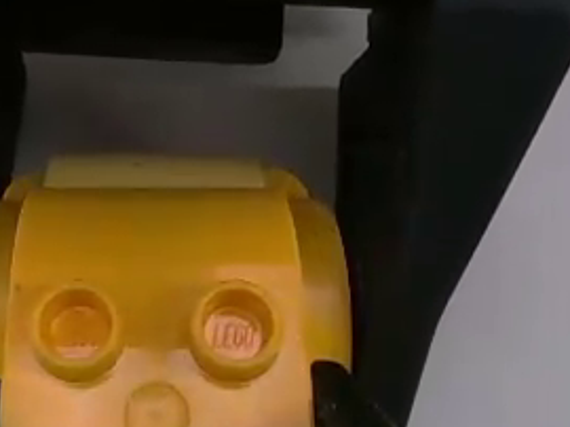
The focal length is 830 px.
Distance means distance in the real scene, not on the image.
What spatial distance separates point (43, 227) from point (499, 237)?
9.5cm

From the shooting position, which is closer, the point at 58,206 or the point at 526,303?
the point at 58,206

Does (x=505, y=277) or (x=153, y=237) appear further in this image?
(x=505, y=277)

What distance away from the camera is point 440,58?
0.095 meters

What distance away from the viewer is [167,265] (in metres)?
0.091

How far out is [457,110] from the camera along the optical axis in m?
0.098

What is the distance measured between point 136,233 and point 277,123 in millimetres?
76

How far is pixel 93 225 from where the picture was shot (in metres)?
0.093

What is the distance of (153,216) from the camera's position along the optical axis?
3.74 inches

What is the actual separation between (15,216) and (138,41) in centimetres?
5.0

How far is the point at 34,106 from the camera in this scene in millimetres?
158

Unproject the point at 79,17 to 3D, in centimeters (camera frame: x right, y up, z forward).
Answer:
(-3.4, 3.2, 13.0)

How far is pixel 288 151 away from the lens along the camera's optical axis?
0.531 ft

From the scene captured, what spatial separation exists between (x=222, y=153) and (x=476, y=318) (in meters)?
0.054

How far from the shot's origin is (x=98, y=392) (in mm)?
85

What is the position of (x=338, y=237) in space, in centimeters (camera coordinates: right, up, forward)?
(0.6, -0.3, 10.6)

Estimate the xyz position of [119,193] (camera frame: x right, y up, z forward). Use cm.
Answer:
(-2.0, 0.2, 9.8)

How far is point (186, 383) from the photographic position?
0.286ft
